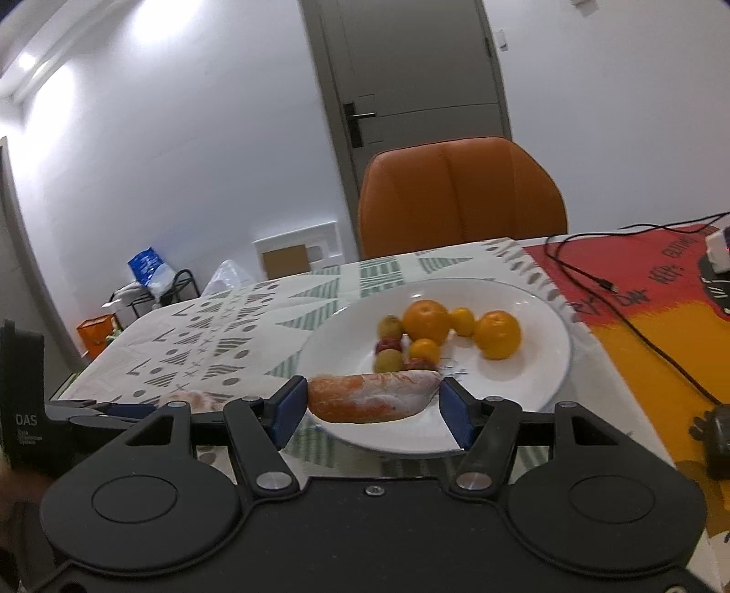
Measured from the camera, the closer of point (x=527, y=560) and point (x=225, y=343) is point (x=527, y=560).
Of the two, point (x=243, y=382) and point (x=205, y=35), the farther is point (x=205, y=35).
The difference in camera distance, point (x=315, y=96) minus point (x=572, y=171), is 15 inches.
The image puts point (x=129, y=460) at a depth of 2 inches.
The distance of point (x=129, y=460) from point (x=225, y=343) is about 14 inches.
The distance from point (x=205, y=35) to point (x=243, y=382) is 75 inches.
